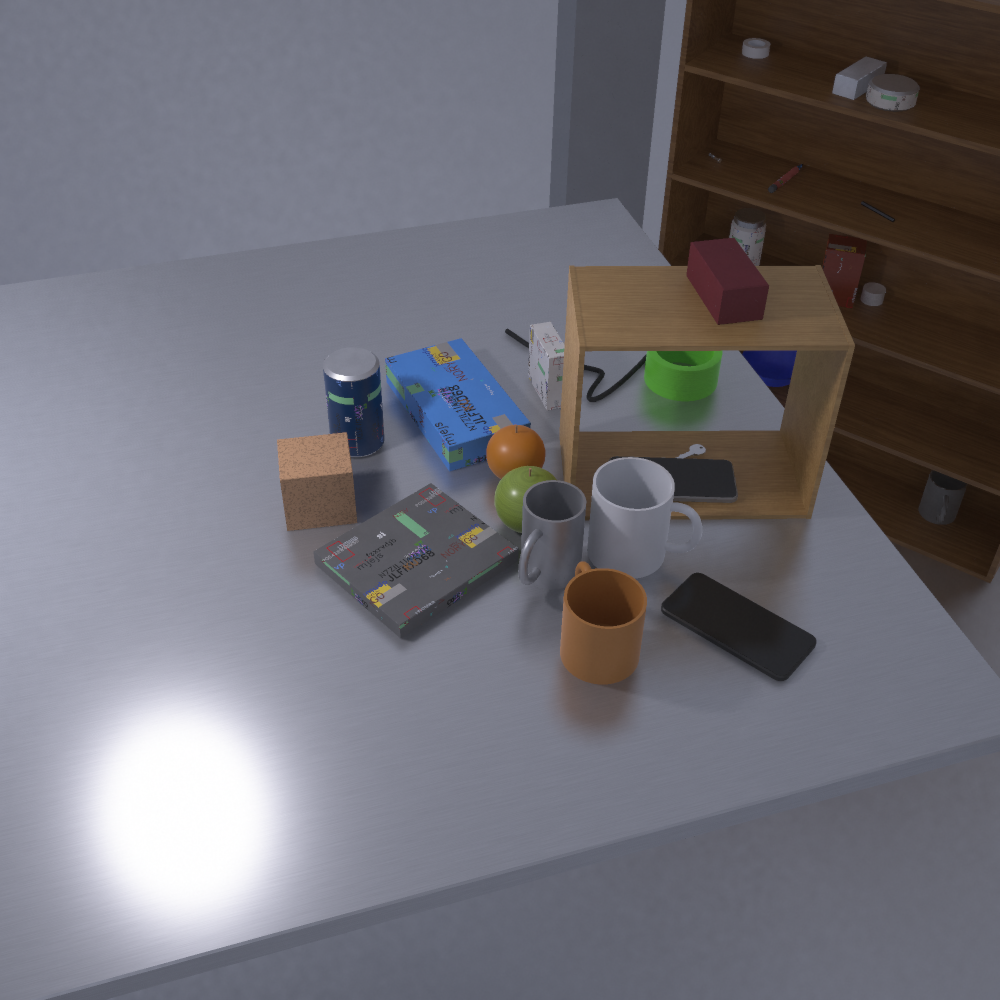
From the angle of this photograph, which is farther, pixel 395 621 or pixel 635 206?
pixel 635 206

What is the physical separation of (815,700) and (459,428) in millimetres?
524

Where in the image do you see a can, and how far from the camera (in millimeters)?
(355, 399), 1393 millimeters

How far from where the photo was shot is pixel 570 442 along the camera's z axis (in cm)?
133.3

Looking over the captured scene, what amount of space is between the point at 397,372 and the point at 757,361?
50.80 inches

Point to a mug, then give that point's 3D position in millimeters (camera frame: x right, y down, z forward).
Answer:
[602,607], at (106, 111, 1237)

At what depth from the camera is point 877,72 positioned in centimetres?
212.0

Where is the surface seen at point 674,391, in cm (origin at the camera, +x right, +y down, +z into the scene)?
(22.5, -14.0, 154.1)

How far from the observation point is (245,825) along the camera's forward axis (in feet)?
3.52

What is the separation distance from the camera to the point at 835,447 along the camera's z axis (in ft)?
8.93

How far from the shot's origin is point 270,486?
1.42 m

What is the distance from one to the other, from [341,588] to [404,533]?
0.310ft

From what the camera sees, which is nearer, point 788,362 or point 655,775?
point 655,775

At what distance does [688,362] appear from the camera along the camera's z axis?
1610 mm

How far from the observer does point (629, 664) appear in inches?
46.96

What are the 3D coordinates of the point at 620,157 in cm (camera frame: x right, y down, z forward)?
(32.2, -91.5, 319.8)

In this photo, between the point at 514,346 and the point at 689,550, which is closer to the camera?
the point at 689,550

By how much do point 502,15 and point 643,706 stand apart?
4179 mm

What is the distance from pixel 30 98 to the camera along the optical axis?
4130mm
